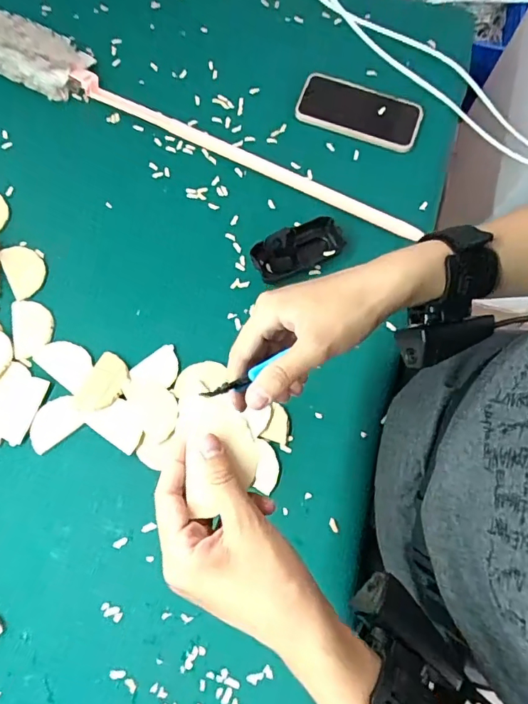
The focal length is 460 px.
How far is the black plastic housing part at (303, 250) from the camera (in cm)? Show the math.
Edge pixels: (255, 267), (340, 229)
Actual span across the view: about 11.1 cm
Apparent span = sqrt((340 - 255)^2 + (267 - 229)^2) = 93 px
Depth = focal length * actual span / apparent span = 460 * 11.1 / 93 = 54.9 cm
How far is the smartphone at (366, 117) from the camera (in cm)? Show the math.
Edge pixels: (300, 94), (418, 131)
Actual span across the view: about 16.7 cm
Apparent span = sqrt((418 - 300)^2 + (131 - 94)^2) = 124 px
Depth = focal length * actual span / apparent span = 460 * 16.7 / 124 = 62.0 cm
